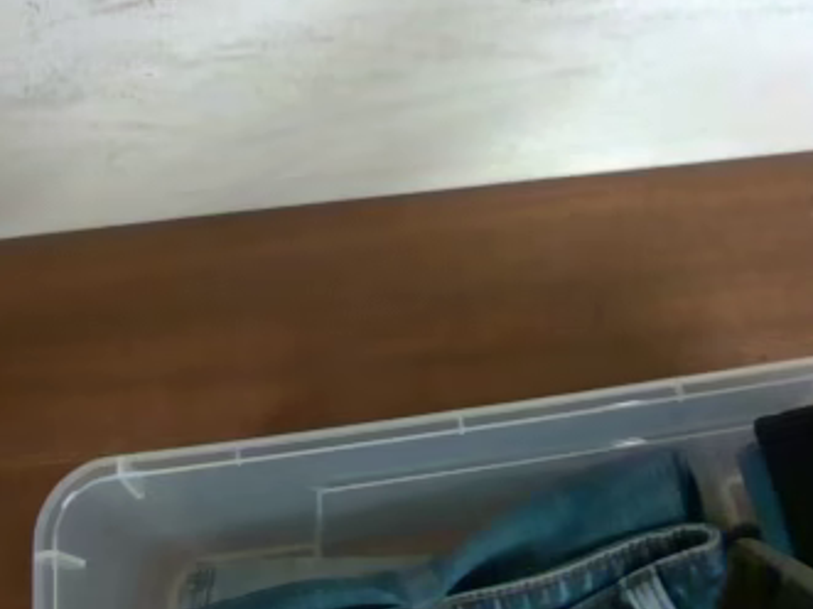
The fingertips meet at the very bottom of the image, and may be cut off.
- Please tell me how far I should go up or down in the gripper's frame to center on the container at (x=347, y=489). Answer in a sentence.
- The TCP, moving up or down in the gripper frame to center on the container at (x=347, y=489), needs to go 13.0 cm down.
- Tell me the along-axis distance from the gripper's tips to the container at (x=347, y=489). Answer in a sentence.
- For the fingertips to be even with the container at (x=347, y=489), the arm must advance 17.8 cm.
